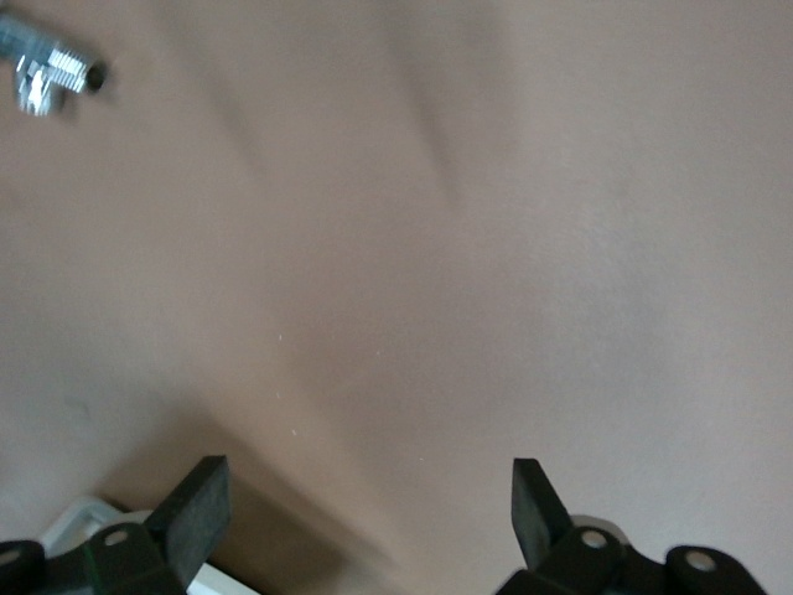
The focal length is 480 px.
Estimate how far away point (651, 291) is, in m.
0.252
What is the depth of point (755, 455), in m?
0.294
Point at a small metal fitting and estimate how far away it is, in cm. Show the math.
Pixel: (43, 70)
Opposite edges: (21, 109), (56, 38)
Span in the image = sqrt((56 - 21)**2 + (109 - 38)**2) = 79 px
Real span ~ 4.0 cm
Depth = focal length * real span / span in the image = 480 * 4.0 / 79 = 24.3 cm
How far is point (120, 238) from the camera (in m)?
0.290
